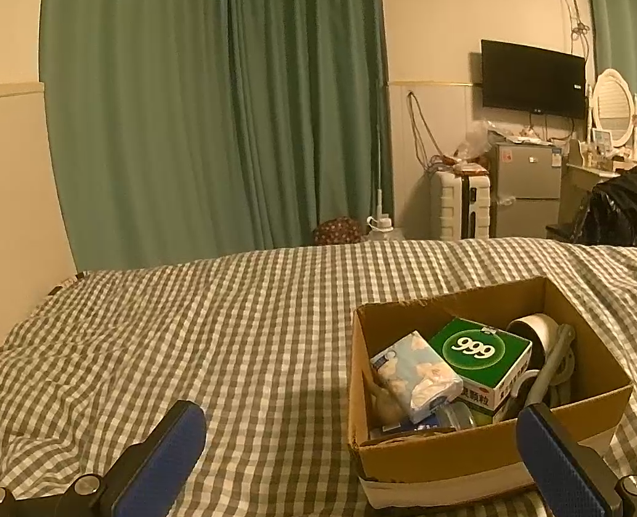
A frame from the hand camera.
depth from camera for the grey-and-white checked bed at (252, 356)
(in cm) A rough figure will do.
50
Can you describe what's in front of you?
An open box of assorted items, including a green package marked 999, sits on a checked bed in a room with green curtains, a wall-mounted screen, a suitcase and a small fridge.
The spot at (538, 328) vs the brown cardboard box at (455, 458), which is nearer the lens?
brown cardboard box
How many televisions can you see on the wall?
One
In this picture, how far from the camera is the pale blue tissue pack at (415, 378), in cm? A rough figure will do.
29
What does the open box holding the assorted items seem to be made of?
Cardboard
How far from the grey-and-white checked bed at (252, 356) is the spot at (538, 328), in cm? A rough figure will do.
36
